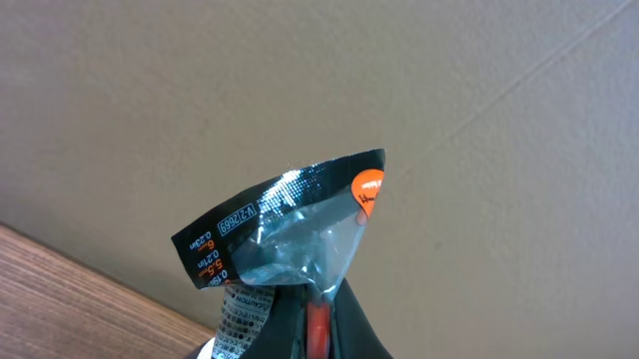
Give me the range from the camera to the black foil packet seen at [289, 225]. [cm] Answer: 9.7 cm
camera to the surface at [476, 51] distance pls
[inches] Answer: 8.3 in
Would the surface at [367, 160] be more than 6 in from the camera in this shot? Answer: nope
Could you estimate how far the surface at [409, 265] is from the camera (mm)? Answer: 300 mm
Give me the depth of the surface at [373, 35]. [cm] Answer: 20.5 cm
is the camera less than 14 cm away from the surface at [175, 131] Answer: nope
